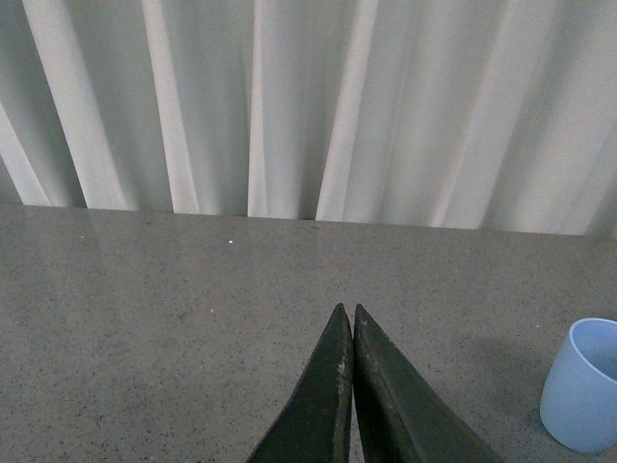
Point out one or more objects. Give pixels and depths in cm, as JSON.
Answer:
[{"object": "blue cup", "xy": [582, 387], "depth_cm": 30.3}]

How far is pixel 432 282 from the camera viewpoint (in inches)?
21.05

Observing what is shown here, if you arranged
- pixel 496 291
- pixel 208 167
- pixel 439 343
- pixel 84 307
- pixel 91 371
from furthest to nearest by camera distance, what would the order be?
pixel 208 167 > pixel 496 291 > pixel 84 307 > pixel 439 343 > pixel 91 371

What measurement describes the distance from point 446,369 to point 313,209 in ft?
1.177

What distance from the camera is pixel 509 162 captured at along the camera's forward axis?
60.6 centimetres

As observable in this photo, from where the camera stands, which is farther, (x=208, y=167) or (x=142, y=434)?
(x=208, y=167)

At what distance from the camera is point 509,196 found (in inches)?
25.45

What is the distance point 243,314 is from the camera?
0.470m

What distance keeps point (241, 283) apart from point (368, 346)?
455 mm

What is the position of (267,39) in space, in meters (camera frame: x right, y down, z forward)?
(-0.052, -0.253, 0.490)

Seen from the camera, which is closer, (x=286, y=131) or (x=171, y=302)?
(x=171, y=302)

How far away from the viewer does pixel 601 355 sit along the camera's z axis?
344 mm

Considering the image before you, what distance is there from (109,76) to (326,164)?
34.1 cm

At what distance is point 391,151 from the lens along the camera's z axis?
1.989ft

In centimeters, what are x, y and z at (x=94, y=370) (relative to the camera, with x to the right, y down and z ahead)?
(-22.0, 13.8, 39.4)

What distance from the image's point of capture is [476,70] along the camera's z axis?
53.1cm

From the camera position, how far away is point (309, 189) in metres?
0.657

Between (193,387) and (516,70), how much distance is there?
55.9cm
